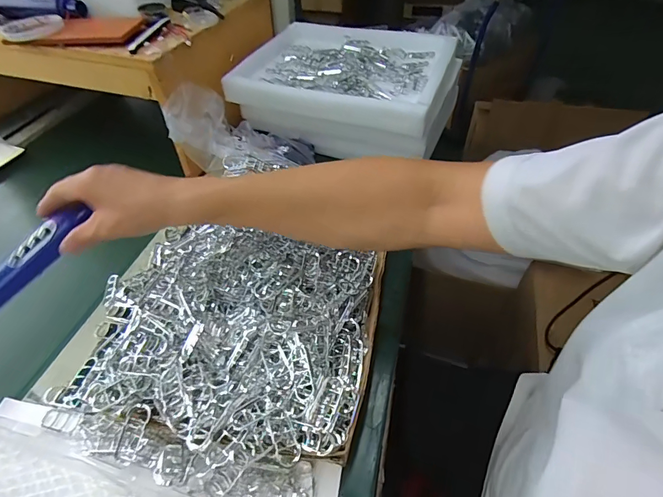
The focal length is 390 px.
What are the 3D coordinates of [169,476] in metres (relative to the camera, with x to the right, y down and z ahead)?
(-0.142, 0.200, 0.338)

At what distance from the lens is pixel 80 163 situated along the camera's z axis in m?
0.802

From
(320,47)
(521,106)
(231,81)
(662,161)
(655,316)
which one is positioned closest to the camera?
(662,161)

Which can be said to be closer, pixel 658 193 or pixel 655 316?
pixel 658 193

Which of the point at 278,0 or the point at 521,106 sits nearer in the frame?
the point at 278,0

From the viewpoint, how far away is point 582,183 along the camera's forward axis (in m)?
0.252

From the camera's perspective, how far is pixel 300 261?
45.3cm

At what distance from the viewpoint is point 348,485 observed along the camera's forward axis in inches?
14.14

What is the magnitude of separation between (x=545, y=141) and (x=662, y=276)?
1.561 m

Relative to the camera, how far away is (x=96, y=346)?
0.461 m

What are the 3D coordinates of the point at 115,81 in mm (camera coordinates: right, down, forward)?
(-323, -249, 577)

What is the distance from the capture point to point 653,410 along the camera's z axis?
27.0 cm

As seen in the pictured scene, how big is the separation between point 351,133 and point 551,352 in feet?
1.683

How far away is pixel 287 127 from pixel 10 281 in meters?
0.469

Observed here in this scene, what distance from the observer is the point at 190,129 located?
0.599m

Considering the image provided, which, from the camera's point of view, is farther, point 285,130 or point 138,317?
point 285,130

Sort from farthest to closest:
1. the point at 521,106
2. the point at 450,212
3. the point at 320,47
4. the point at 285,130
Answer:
the point at 521,106, the point at 320,47, the point at 285,130, the point at 450,212

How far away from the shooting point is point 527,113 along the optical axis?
1.464 metres

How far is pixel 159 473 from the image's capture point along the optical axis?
0.338 m

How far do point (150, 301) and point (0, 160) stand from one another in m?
0.548

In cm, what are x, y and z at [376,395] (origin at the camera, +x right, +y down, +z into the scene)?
(4.9, 16.0, 41.9)

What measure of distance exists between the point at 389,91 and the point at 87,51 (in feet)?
1.512

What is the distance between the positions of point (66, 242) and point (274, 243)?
21.0 cm
